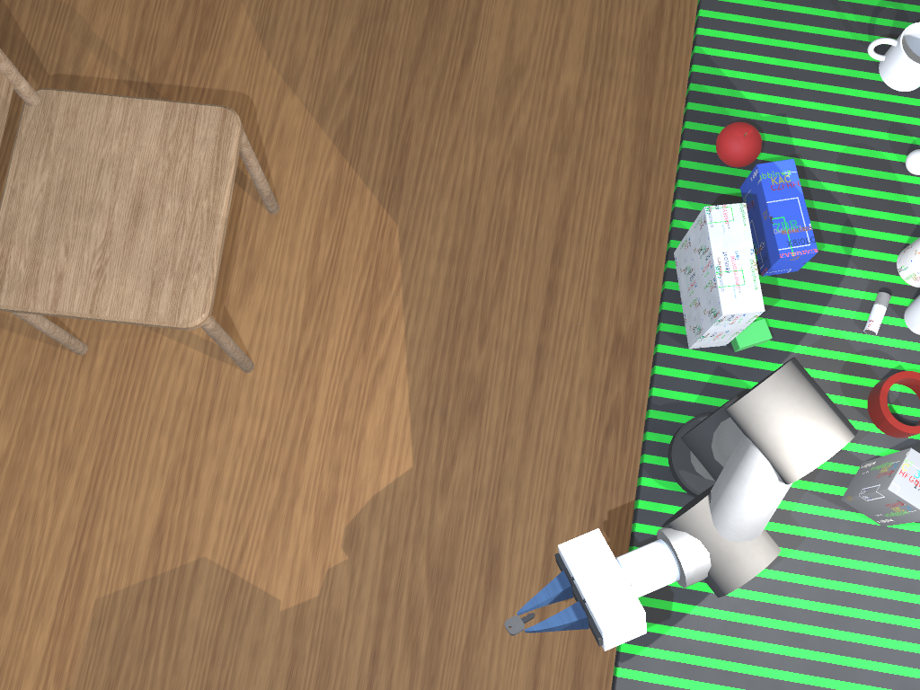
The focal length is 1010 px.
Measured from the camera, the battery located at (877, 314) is 1.62 metres away.
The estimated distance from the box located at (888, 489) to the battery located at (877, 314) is 0.34 metres.
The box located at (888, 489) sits 1.40 metres from the camera.
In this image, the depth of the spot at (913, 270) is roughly 1.61 metres.
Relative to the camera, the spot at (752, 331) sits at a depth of 1.60 metres.
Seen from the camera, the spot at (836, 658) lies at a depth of 1.52 metres.
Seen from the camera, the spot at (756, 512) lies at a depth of 1.21 metres.
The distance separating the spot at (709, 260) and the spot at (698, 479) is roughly 0.34 metres.
